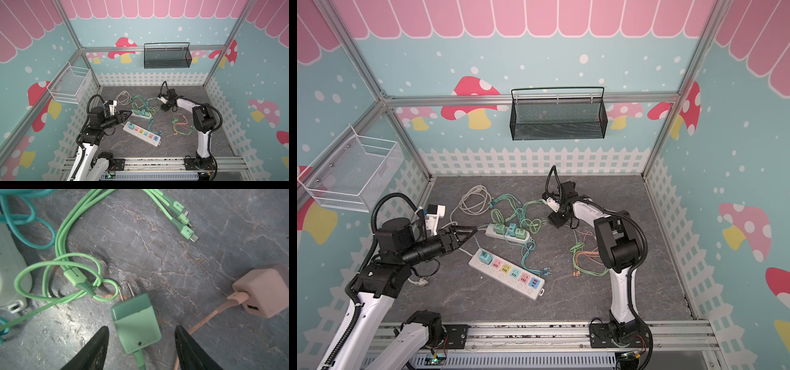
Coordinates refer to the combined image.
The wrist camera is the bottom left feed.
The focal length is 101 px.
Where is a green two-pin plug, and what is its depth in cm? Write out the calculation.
Location: (136, 322)
Endpoints: (117, 333), (156, 320)
Span in pixels = √((156 − 117)² + (333 − 320)²) = 41 px
Physical span ≈ 4.0 cm
Distance from the camera = focal length × physical span / span in pixels = 101 × 4.0 / 41 = 9.9 cm
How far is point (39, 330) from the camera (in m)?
0.117
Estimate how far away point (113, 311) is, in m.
0.099
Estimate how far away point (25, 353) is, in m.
0.116
